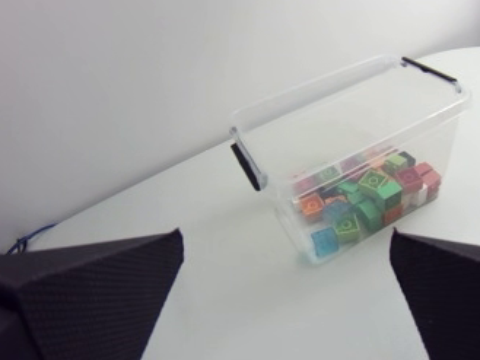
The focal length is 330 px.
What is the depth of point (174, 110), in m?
0.659
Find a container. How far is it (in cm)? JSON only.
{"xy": [343, 143], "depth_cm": 52.9}
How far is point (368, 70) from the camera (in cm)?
49.0
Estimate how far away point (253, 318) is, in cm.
38.3
